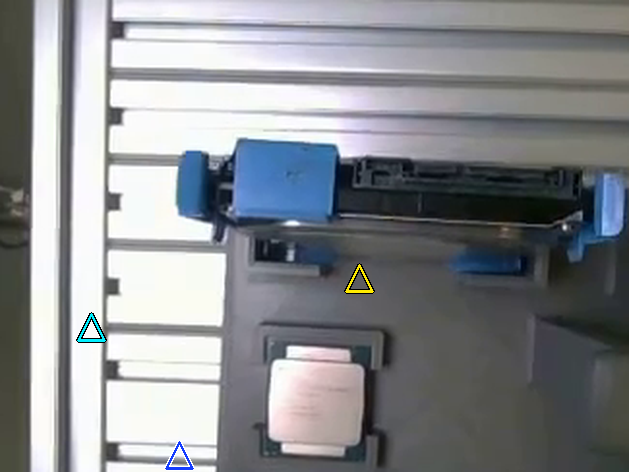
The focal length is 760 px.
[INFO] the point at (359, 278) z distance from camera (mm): 349
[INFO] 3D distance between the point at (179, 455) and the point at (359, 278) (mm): 123
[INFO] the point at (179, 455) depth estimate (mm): 365
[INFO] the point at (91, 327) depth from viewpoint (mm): 369
